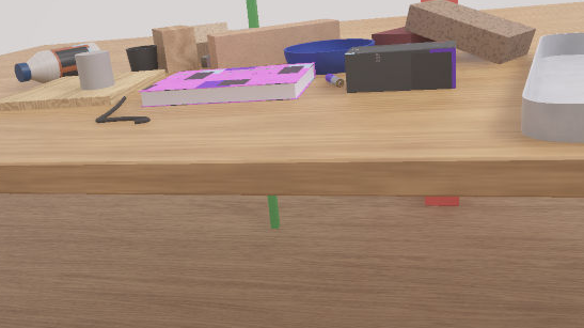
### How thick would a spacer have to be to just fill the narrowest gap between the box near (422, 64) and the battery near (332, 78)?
Approximately 0.9 centimetres

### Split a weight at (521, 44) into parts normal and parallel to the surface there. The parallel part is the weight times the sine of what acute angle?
Approximately 73 degrees

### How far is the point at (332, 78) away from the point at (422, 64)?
Approximately 11.8 centimetres

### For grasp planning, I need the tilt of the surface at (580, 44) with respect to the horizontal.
Approximately 90 degrees

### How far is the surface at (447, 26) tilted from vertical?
Approximately 0 degrees

